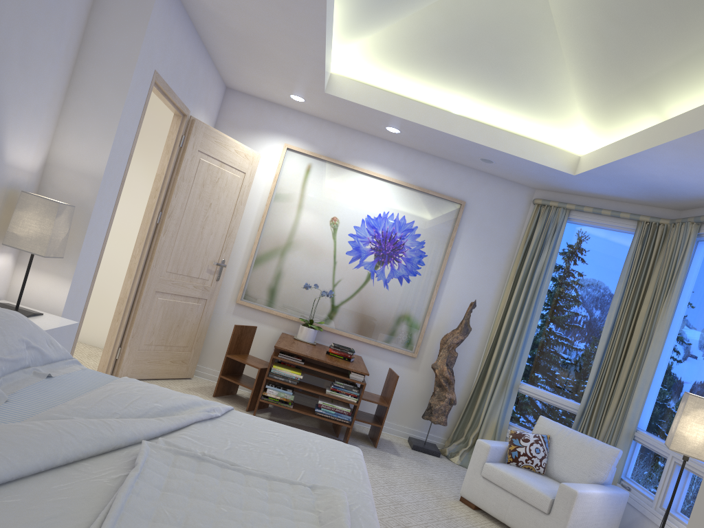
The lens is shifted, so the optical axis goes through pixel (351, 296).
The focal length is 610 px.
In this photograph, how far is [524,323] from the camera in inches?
208

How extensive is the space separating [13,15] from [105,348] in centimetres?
246

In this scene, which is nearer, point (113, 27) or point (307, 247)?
point (113, 27)

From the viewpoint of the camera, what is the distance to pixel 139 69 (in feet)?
10.7

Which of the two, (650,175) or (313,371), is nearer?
(650,175)

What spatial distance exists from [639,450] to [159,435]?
3.53 metres

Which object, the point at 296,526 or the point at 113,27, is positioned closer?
the point at 296,526

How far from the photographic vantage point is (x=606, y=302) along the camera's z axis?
197 inches

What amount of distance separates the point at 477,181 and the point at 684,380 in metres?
2.35

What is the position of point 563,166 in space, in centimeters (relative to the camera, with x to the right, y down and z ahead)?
(161, -99, 463)

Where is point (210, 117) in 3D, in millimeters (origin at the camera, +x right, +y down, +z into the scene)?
(-1177, -1488, 5046)

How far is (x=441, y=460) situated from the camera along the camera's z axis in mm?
5138

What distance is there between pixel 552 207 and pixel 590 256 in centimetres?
53

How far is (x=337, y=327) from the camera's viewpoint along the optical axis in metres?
5.43

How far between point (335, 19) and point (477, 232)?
2344mm

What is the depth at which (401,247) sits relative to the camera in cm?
543

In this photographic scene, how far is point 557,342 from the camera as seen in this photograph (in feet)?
17.0

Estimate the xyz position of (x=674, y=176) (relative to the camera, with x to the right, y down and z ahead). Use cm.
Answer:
(209, -78, 393)

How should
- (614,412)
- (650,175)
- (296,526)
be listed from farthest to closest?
(614,412) > (650,175) > (296,526)

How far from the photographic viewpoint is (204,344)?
17.7 ft

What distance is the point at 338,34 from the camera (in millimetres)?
4110

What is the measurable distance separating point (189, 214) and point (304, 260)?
1147mm

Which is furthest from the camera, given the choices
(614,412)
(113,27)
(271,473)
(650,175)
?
(614,412)
